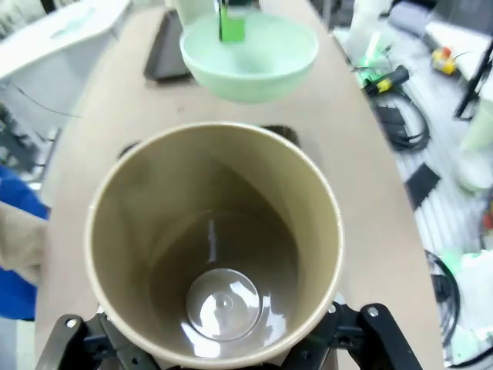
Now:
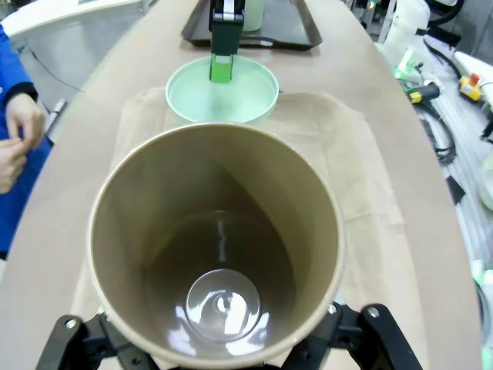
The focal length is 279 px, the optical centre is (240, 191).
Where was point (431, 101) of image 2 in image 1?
[402, 85]
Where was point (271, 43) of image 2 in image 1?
hidden
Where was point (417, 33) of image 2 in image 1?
[380, 17]
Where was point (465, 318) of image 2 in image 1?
[421, 315]
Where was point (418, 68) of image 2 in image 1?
[385, 53]
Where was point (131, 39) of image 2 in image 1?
[102, 83]
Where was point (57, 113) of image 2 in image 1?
[53, 141]
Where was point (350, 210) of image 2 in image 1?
hidden
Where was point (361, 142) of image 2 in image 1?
[314, 160]
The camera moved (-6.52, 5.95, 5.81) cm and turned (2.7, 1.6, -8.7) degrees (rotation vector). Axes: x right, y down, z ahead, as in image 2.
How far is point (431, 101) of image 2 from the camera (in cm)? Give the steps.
In image 1: (402, 85)
Lens distortion: too large to triangulate
Depth by eye ≈ 68.2 cm
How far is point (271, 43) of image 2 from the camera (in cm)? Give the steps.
In image 1: hidden, so can't triangulate
Depth by eye ≈ 49.2 cm
